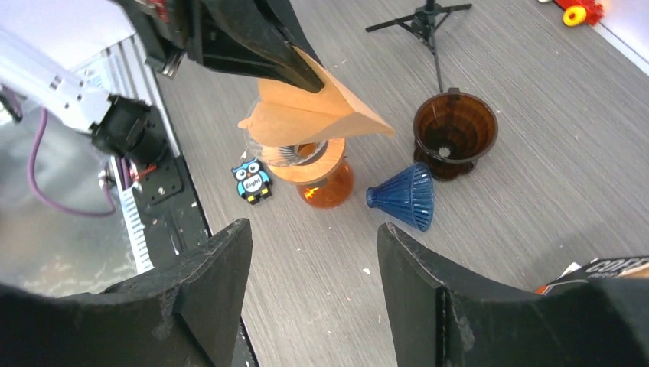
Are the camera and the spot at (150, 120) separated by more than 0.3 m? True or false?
True.
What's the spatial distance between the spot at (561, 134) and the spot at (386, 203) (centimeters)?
28.7 cm.
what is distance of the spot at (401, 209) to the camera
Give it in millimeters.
435 mm.
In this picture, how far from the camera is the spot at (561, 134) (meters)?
0.486 m.
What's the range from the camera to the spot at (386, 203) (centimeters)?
45.4 cm.
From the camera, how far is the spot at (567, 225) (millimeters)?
443 mm.
